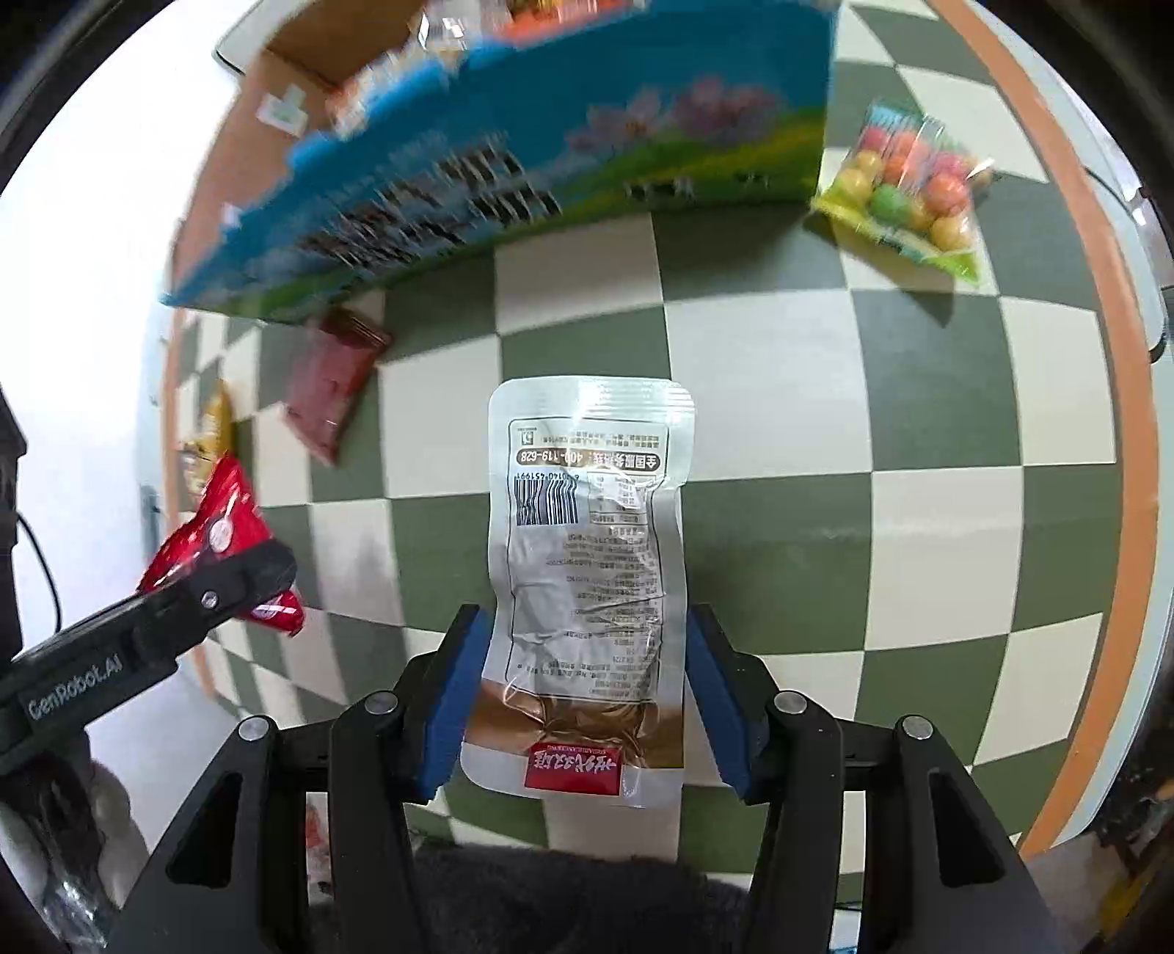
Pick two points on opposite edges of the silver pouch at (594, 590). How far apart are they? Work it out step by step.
Real span ≈ 5.4 cm
Edges: (493, 587), (686, 593)
Apparent span = √((686 - 493)² + (593 - 587)²) = 193 px
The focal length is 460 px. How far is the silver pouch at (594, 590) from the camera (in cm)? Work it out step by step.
Distance from the camera = focal length × real span / apparent span = 460 × 5.4 / 193 = 12.9 cm
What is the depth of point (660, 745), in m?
0.12
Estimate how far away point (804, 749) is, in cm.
6.0
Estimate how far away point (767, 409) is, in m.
0.16
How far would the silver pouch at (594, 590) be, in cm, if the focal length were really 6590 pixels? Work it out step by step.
Distance from the camera = focal length × real span / apparent span = 6590 × 5.4 / 193 = 184.4 cm
